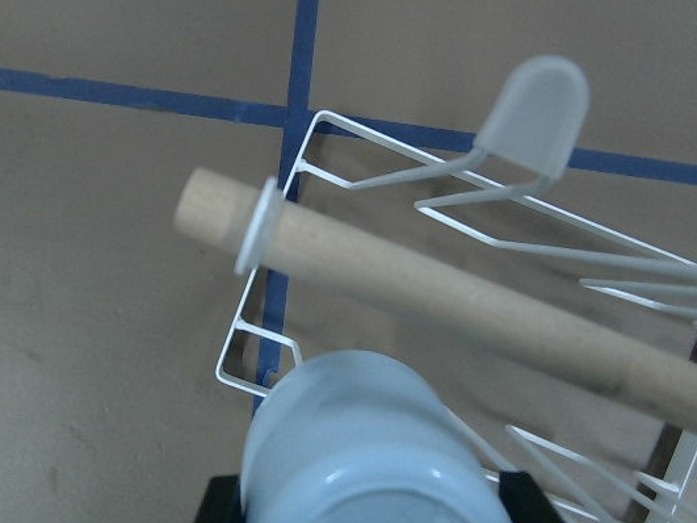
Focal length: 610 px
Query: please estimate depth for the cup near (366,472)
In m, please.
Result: 0.131 meters
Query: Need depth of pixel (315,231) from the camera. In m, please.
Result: 0.115 meters
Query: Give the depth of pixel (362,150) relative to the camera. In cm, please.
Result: 28.7 centimeters
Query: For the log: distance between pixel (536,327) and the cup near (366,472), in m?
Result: 0.048 meters
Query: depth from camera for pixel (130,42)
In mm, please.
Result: 278 millimeters
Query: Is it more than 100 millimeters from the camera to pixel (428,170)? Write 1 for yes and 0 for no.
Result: 1
